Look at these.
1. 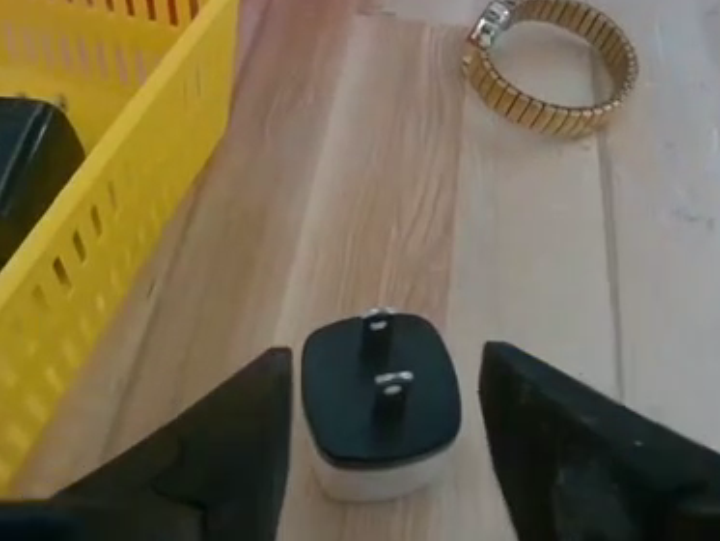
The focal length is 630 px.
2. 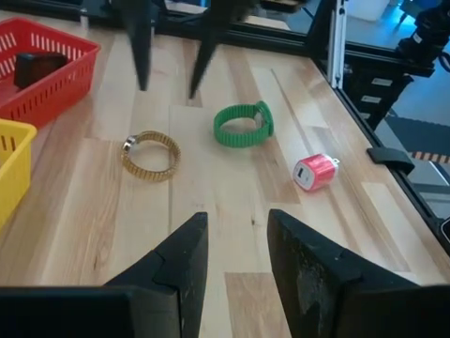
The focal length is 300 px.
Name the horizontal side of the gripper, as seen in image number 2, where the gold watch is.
left
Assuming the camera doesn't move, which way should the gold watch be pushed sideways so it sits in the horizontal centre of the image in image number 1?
left
